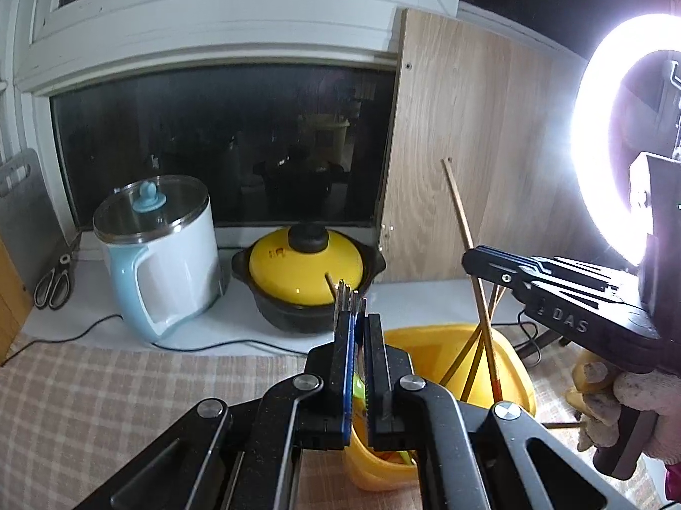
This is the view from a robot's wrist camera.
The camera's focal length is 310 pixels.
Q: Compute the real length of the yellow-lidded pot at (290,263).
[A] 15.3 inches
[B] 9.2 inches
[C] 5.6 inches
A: C
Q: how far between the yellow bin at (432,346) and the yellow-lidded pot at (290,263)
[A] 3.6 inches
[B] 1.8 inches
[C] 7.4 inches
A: C
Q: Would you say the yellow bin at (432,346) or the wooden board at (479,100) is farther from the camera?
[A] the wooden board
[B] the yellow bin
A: A
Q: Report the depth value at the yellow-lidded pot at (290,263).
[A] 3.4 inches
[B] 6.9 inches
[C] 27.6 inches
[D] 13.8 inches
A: D
